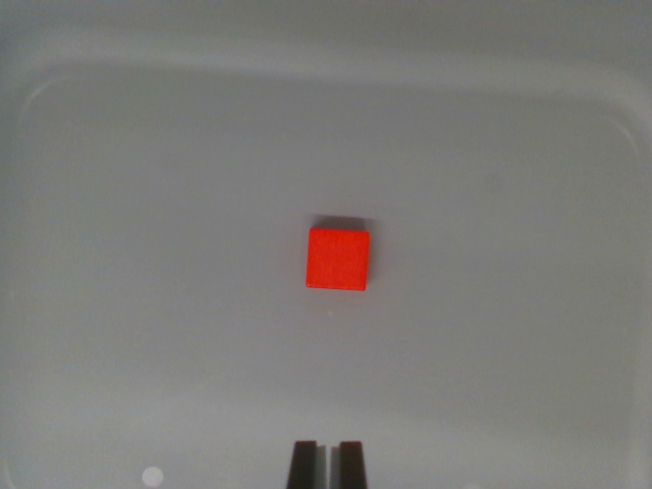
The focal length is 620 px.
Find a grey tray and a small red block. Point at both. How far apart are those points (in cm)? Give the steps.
Grey tray: pixel (41, 92), depth ≈ 46.2 cm
Small red block: pixel (337, 259), depth ≈ 45.4 cm
Gap across the image ≈ 25.0 cm
Depth gap = 46.2 − 45.4 = 0.8 cm
Distance = √(gap across the image² + depth gap²) = √(25.0² + 0.8²) = 25.0 cm
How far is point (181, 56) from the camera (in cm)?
46.4
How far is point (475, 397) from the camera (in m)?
0.479
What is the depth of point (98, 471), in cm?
47.2
